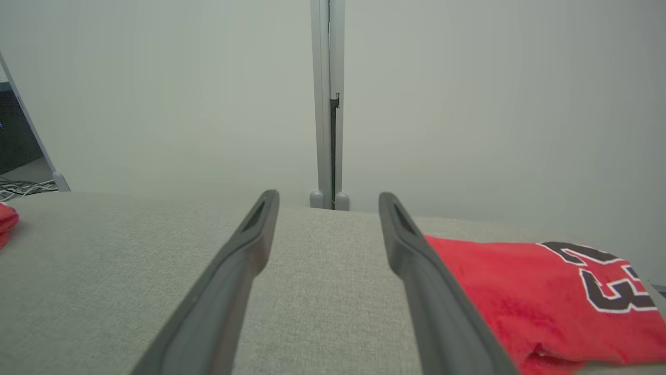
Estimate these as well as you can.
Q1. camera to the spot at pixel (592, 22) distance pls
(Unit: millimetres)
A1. 424 mm.

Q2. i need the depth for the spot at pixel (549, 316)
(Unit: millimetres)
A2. 190 mm.

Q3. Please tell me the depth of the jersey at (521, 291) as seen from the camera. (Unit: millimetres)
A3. 208 mm.

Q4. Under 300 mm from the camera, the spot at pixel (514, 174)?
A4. No.

